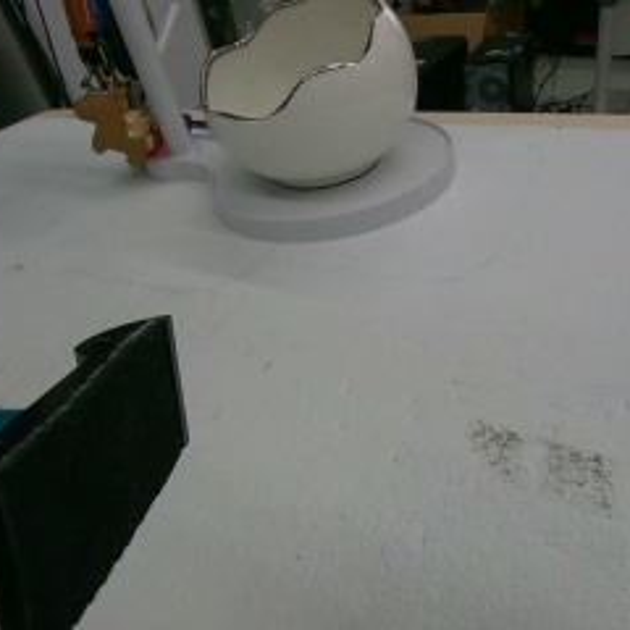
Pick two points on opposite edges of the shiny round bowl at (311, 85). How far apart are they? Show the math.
True span ≈ 13.3 cm
Edge pixels: (203, 94), (416, 94)
Apparent span = 416 - 203 = 213 px
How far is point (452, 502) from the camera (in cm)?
18.8
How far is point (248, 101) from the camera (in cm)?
38.1
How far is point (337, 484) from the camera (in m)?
0.200
